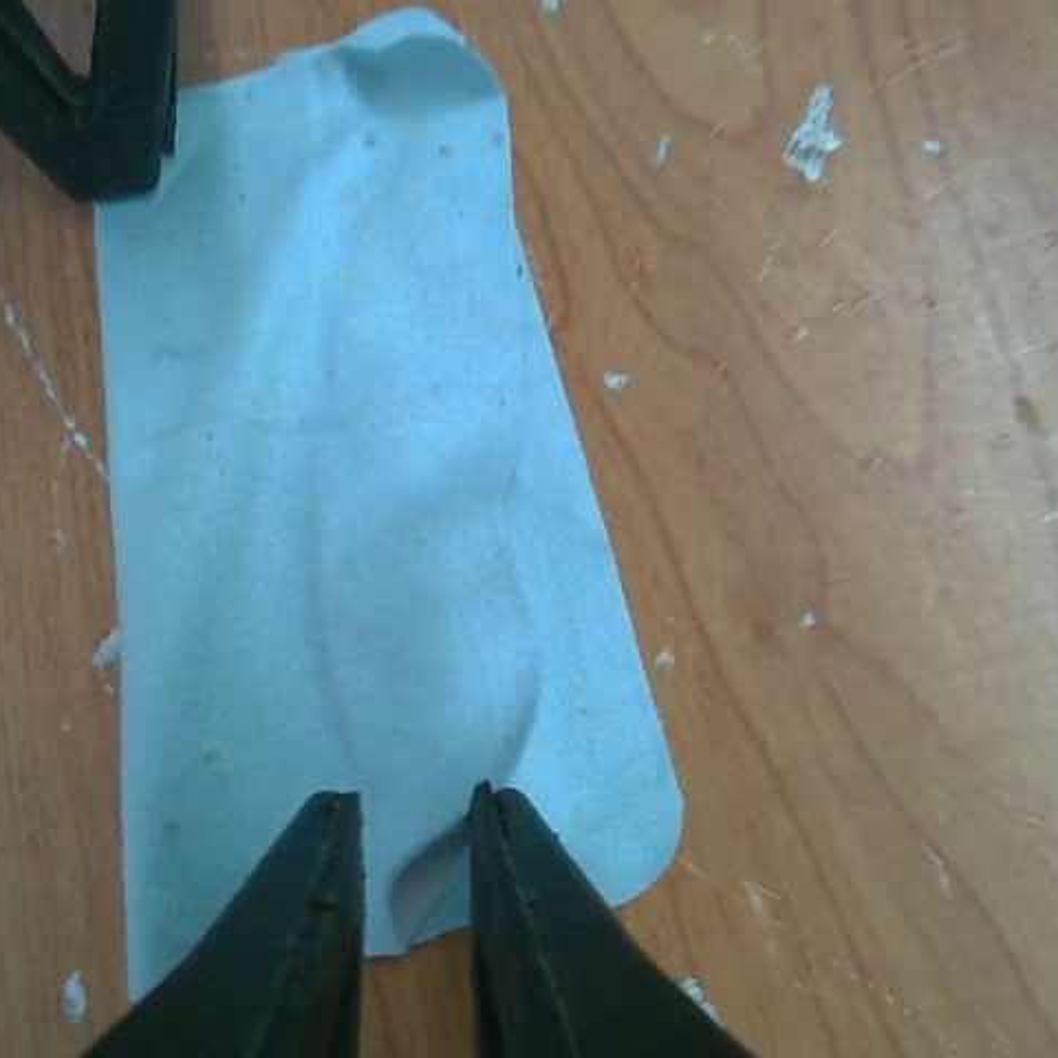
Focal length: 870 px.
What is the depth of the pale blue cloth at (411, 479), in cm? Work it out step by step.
Real size ≈ 7.1 cm
Endpoints: (115, 547), (577, 442)
Size in pixels = √((577 − 115)² + (547 − 442)²) = 474 px
Depth = focal length × real size ÷ size in pixels = 870 × 7.1 ÷ 474 = 13.0 cm
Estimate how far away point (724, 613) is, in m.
0.11
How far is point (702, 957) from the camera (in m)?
0.10
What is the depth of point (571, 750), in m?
0.11
